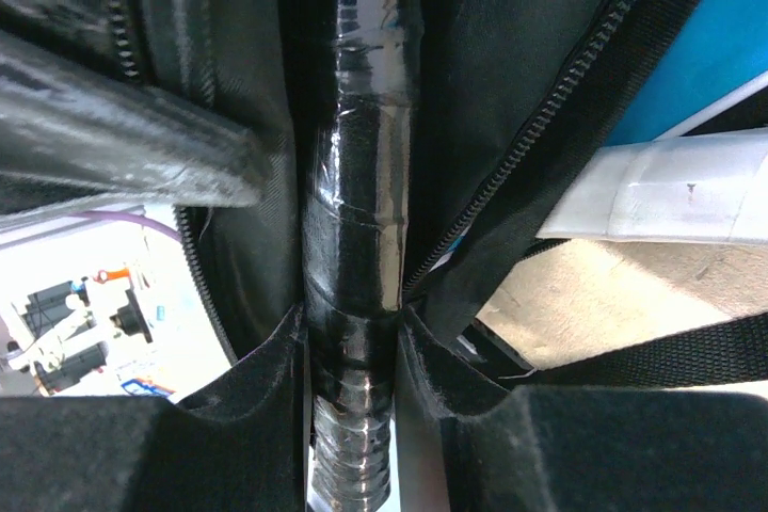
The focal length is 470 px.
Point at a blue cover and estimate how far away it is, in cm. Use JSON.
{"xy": [741, 34], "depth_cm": 10.4}
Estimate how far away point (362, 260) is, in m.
0.106
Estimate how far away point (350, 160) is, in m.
0.095
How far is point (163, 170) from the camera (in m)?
0.067
